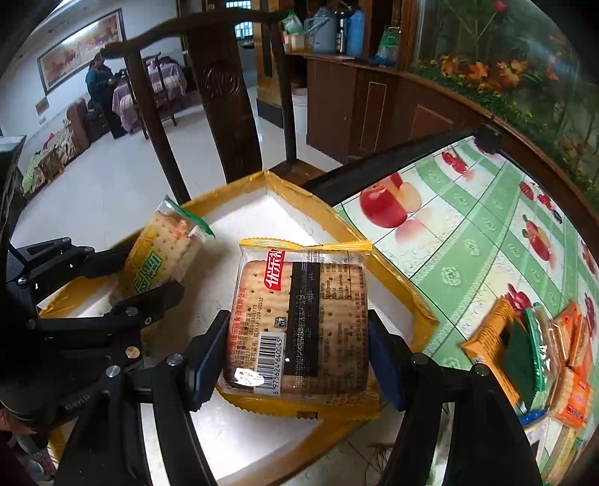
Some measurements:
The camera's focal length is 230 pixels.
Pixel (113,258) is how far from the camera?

5 in

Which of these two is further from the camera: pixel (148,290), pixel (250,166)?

Pixel (250,166)

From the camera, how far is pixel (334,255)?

5 in

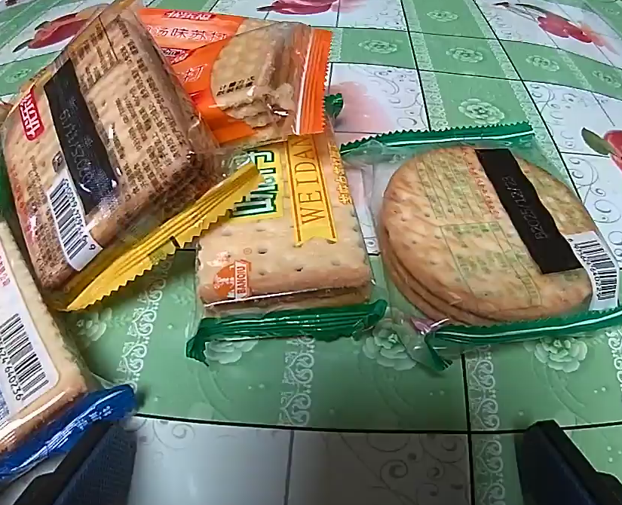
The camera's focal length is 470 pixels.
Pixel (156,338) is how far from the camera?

5 in

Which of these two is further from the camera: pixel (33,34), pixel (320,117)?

Pixel (33,34)

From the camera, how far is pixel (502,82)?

9 in

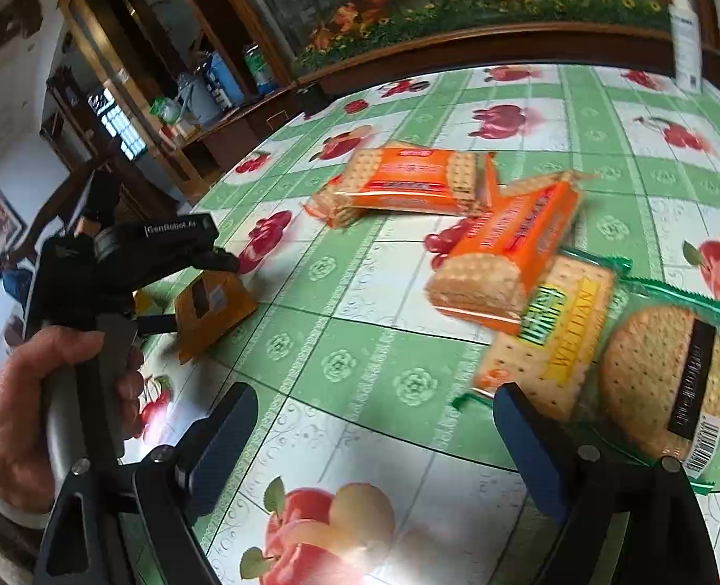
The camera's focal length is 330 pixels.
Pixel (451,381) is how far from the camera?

6 in

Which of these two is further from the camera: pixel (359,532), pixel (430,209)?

Pixel (430,209)

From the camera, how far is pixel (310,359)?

8 in

